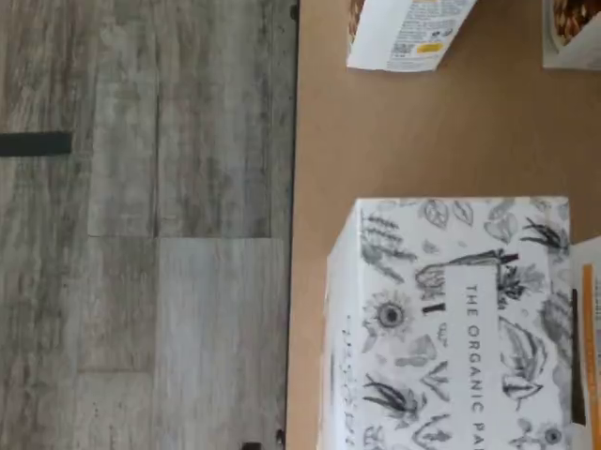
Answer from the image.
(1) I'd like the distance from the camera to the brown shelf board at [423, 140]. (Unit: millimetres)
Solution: 361 millimetres, roughly.
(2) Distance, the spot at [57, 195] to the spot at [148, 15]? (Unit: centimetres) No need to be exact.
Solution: About 16 centimetres apart.
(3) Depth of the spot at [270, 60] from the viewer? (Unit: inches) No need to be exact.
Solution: The spot at [270, 60] sits about 18 inches away.
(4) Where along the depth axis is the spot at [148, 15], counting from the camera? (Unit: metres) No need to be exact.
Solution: Maybe 0.45 metres.
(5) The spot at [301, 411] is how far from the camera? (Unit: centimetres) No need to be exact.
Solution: Roughly 34 centimetres.
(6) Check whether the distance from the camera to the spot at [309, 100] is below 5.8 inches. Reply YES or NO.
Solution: NO
